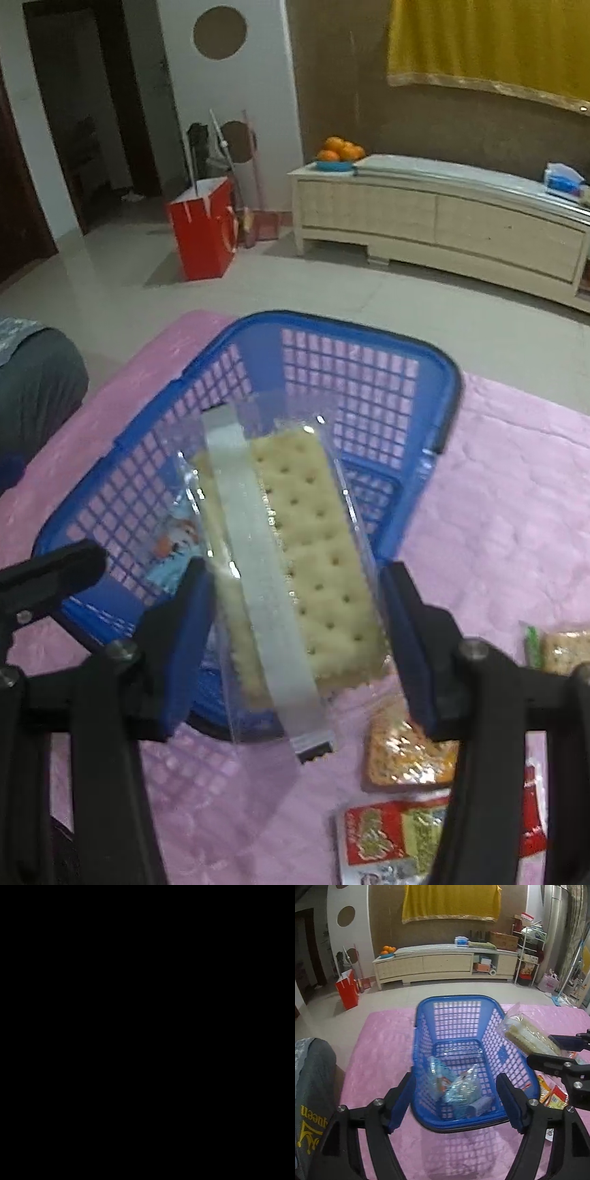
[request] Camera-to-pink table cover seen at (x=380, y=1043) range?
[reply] Approximately 36.3 centimetres.
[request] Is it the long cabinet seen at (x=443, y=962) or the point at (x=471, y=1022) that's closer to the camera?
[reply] The point at (x=471, y=1022).
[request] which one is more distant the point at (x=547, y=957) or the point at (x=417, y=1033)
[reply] The point at (x=547, y=957).
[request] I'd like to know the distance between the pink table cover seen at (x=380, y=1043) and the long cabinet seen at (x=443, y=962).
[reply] Approximately 125.7 centimetres.
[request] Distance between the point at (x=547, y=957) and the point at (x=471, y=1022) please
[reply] Approximately 174.7 centimetres.
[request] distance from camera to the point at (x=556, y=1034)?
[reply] Approximately 36.6 centimetres.
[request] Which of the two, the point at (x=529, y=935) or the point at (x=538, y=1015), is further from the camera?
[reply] The point at (x=529, y=935).
